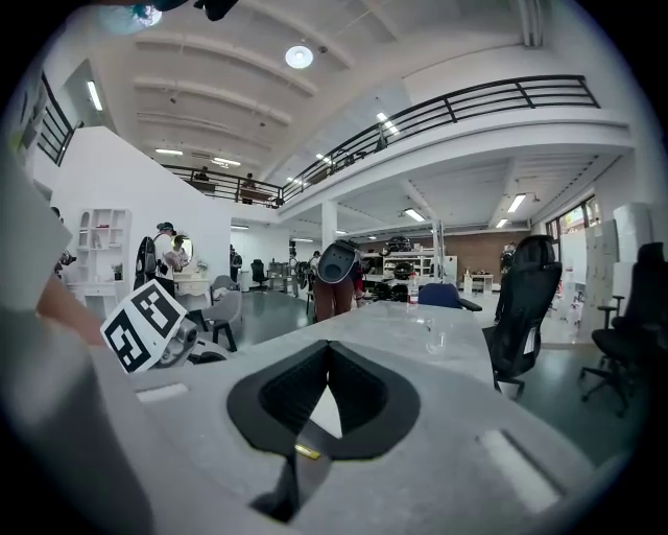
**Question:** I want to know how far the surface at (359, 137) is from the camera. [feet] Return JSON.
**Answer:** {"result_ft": 9.1}

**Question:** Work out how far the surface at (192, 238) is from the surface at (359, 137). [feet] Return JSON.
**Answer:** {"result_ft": 12.5}

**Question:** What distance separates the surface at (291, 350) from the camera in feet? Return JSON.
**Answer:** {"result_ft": 1.6}

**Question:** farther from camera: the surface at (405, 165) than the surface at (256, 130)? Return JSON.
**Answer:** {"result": false}

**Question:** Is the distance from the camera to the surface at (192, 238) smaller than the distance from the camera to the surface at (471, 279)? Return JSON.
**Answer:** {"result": true}

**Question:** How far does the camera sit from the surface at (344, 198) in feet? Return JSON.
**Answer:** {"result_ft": 10.3}

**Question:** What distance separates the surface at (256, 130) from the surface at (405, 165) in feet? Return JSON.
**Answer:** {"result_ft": 18.3}

